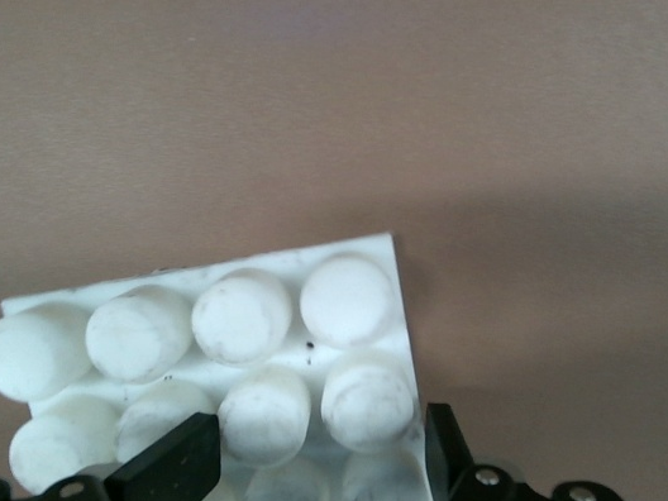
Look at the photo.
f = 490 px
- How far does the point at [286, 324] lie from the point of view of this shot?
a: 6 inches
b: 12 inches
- a
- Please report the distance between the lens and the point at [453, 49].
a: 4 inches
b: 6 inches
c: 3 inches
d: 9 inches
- b
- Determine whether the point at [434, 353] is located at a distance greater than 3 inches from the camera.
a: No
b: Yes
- b
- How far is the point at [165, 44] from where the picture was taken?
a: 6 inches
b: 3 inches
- a
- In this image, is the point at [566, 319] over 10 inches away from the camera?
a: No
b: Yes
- a
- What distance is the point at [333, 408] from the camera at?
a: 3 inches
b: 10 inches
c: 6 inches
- c
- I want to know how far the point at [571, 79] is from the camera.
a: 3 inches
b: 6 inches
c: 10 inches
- b
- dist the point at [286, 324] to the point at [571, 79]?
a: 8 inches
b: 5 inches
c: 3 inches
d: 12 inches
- b
